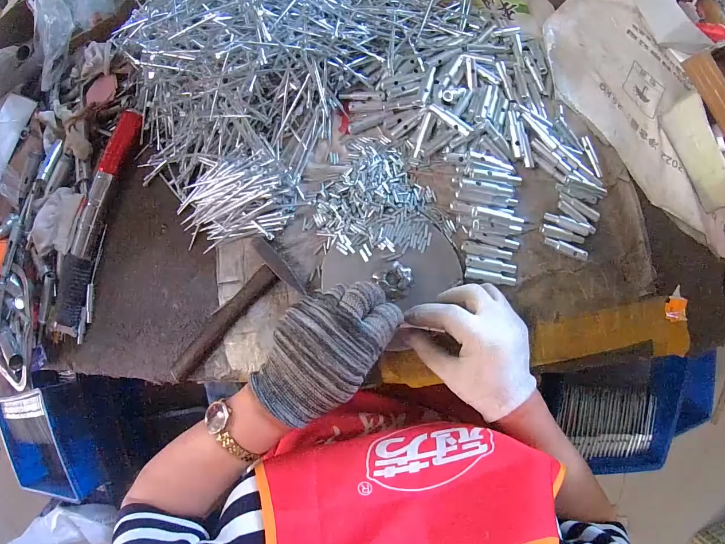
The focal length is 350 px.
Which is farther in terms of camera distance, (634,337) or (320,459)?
(634,337)

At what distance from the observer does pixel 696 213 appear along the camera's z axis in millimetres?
284

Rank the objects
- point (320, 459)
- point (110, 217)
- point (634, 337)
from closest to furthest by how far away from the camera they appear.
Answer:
1. point (320, 459)
2. point (634, 337)
3. point (110, 217)

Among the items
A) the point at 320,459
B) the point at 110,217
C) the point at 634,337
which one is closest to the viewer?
the point at 320,459

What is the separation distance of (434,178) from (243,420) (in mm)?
280

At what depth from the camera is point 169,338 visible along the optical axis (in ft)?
1.098

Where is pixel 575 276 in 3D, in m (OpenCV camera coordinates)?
(0.213, 0.001, 0.308)

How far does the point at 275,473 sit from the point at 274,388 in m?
0.069

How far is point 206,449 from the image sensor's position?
0.238 meters

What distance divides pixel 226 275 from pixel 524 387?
30.0 centimetres

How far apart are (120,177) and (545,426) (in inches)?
21.77

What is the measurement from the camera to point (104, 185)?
338 millimetres

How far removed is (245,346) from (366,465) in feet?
0.545

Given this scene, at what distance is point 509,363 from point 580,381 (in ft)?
1.251

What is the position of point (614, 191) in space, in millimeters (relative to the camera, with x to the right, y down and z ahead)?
(280, -97, 316)

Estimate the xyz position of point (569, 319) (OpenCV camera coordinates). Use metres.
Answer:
(0.205, 0.044, 0.305)

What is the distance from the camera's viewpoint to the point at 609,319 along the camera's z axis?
29.9 centimetres

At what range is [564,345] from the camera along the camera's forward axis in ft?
0.993

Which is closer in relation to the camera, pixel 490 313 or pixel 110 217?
pixel 490 313

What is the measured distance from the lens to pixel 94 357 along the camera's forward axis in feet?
1.119

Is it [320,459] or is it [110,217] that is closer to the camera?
[320,459]

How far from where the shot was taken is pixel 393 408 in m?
0.356

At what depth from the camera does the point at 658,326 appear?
291mm
